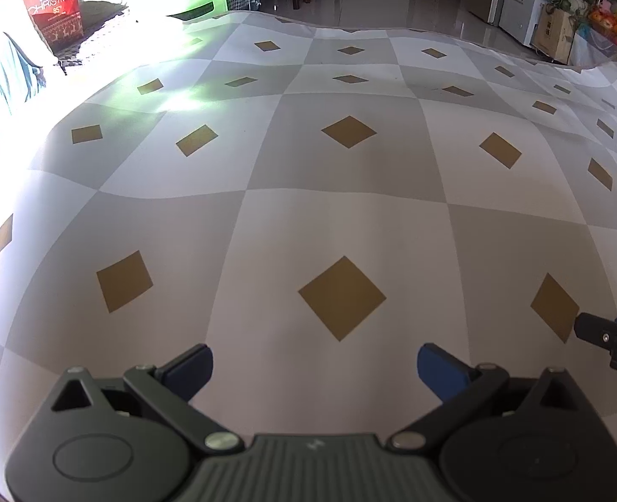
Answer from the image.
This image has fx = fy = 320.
Input: Distance from camera: which is greater, pixel (231,40) or pixel (296,280)?
Output: That's pixel (231,40).
Input: the camera and pixel (515,122) less than 60 cm apart? True or false?
Output: True.
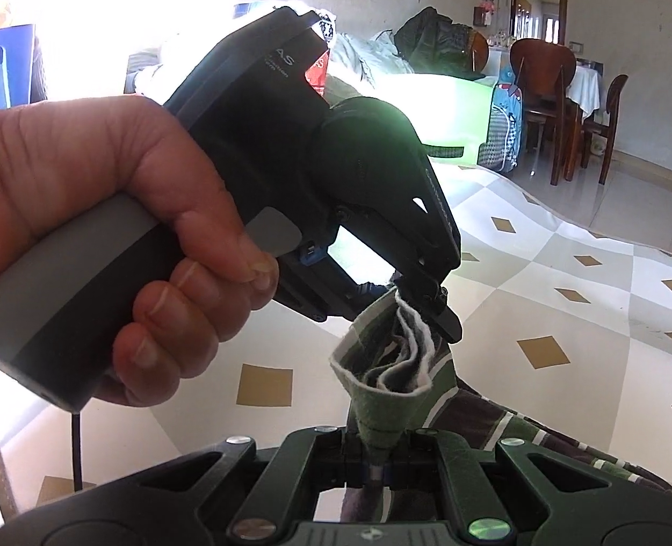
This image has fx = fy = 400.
Input: Distance from camera: which is greater, pixel (134,458) or pixel (312,453)?
Output: That's pixel (134,458).
Input: the camera and pixel (311,365) less than 17 cm apart? True or false?
Output: False.
